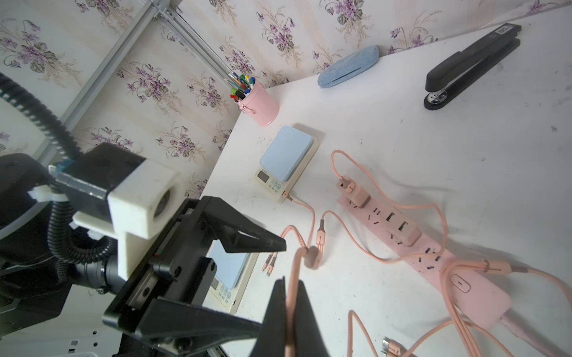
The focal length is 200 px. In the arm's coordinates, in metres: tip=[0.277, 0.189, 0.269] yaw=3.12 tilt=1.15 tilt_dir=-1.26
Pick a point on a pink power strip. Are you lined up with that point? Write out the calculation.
Pink power strip: at (477, 296)
Spot straight below the gripper: (400, 309)
Gap right in the picture ~ 0.086 m
Gap up in the picture ~ 0.010 m
Picture right, in the arm's axes = (cos(yaw), sin(yaw)) = (cos(3.12), sin(3.12)) = (-1.000, 0.022)
Picture up, in the arm's axes = (-sin(yaw), cos(yaw)) = (-0.022, -1.000)
Move = gap right * picture right + gap up * picture up = 0.086 * (-1.000, 0.022) + 0.010 * (-0.022, -1.000) = (-0.086, -0.008) m
Target = tip + move = (0.277, 0.189) + (-0.086, -0.008) = (0.191, 0.181) m
Distance to move = sqrt((-0.086)**2 + (-0.008)**2) = 0.086 m
Lined up (within 0.02 m)? 0.086 >= 0.02, so no
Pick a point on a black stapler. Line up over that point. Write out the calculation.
Black stapler: at (471, 62)
Spot straight below the gripper: (400, 309)
Gap right in the picture ~ 0.195 m
Gap up in the picture ~ 0.310 m
Picture right, in the arm's axes = (cos(yaw), sin(yaw)) = (cos(3.12), sin(3.12)) = (-1.000, 0.022)
Picture up, in the arm's axes = (-sin(yaw), cos(yaw)) = (-0.022, -1.000)
Move = gap right * picture right + gap up * picture up = 0.195 * (-1.000, 0.022) + 0.310 * (-0.022, -1.000) = (-0.202, -0.306) m
Target = tip + move = (0.277, 0.189) + (-0.202, -0.306) = (0.075, -0.117) m
Distance to move = sqrt((-0.202)**2 + (-0.306)**2) = 0.367 m
Lined up before moving (within 0.02 m)? 0.367 >= 0.02, so no
